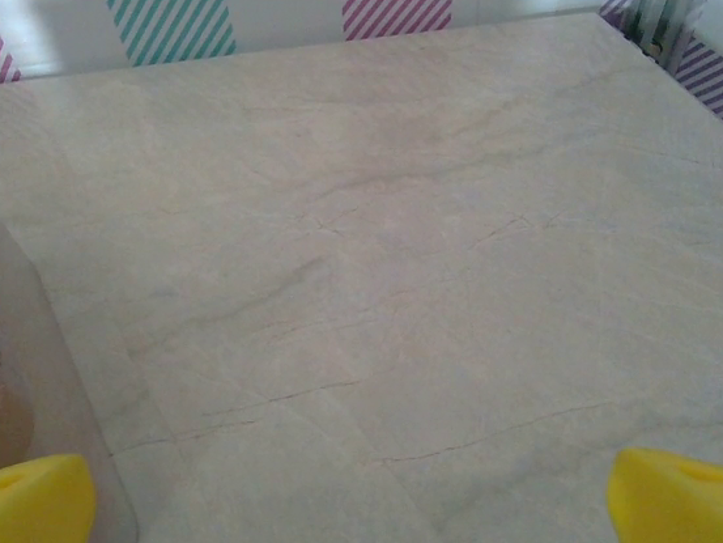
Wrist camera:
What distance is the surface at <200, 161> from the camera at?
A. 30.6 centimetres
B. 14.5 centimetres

A

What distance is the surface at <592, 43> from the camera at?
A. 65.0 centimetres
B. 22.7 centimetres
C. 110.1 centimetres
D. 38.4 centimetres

D

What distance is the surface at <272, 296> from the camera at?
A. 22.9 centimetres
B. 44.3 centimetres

A

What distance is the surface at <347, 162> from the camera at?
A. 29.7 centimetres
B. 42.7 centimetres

A

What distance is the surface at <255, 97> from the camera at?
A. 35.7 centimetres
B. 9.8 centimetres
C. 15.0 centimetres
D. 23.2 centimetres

A

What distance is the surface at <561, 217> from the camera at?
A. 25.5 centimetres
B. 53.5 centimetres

A

